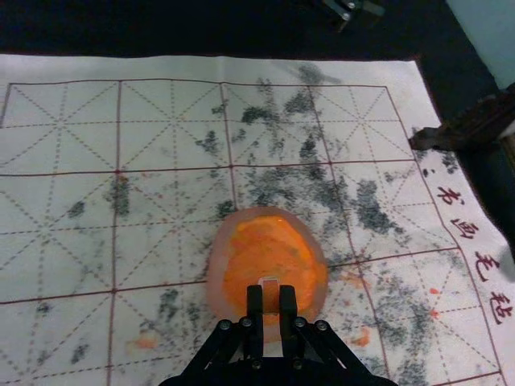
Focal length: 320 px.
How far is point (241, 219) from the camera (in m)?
0.26
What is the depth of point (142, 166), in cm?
27.7
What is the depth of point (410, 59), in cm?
39.7
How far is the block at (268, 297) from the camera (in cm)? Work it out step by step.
Real span ≈ 1.7 cm
Opposite edges: (268, 277), (268, 314)
Span in the image = 314 − 277 = 37 px
Depth = focal length × real span ÷ span in the image = 320 × 1.7 ÷ 37 = 14.7 cm
